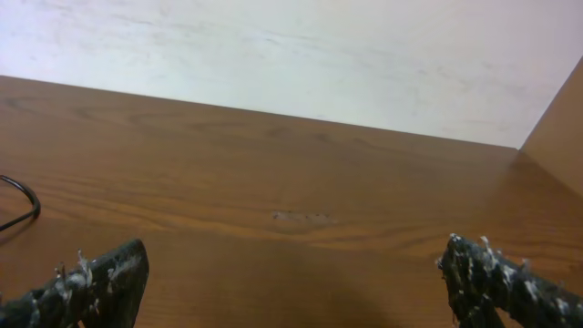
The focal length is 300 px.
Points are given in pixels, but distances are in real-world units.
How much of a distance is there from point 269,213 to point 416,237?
0.182 m

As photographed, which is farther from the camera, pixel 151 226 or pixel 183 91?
pixel 183 91

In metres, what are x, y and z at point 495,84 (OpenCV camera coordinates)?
(0.387, -0.147, 0.549)

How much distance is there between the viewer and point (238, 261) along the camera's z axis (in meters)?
0.291

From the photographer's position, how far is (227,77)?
1.777 feet

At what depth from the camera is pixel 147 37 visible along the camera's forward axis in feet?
1.663

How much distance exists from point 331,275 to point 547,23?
1.838ft

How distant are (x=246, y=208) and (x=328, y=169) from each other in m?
0.156

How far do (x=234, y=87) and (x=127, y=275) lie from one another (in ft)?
1.650

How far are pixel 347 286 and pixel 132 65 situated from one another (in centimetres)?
51.5

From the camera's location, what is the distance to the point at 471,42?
51.0cm

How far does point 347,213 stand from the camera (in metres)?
0.376

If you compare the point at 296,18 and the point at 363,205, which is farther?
the point at 296,18

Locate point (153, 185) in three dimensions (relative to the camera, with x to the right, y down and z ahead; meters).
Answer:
(-0.168, 0.028, 0.366)

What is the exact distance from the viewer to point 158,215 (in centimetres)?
32.5

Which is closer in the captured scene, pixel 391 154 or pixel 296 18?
pixel 296 18

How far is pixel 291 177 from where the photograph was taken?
1.395 ft

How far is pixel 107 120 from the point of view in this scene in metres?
0.476

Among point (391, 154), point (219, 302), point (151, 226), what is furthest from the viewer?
point (391, 154)

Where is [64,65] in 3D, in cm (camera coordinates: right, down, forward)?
(-41.0, -17.8, 53.4)

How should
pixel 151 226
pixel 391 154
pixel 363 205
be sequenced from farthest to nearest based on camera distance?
pixel 391 154
pixel 363 205
pixel 151 226

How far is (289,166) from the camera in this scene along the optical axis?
0.447m

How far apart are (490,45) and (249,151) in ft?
1.504
